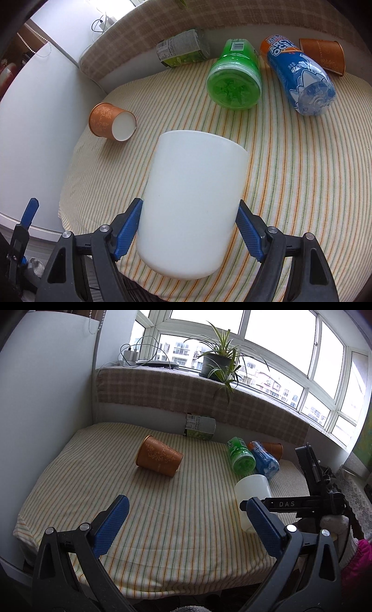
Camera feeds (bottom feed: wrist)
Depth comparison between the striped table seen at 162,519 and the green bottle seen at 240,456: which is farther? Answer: the green bottle
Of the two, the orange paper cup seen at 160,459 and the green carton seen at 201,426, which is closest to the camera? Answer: The closer one is the orange paper cup.
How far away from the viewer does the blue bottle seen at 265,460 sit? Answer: It's roughly 37 centimeters from the lens.
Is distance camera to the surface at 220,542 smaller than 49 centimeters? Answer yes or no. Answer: Yes
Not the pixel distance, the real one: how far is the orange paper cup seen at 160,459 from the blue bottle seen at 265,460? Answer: About 29 centimeters, straight-line.
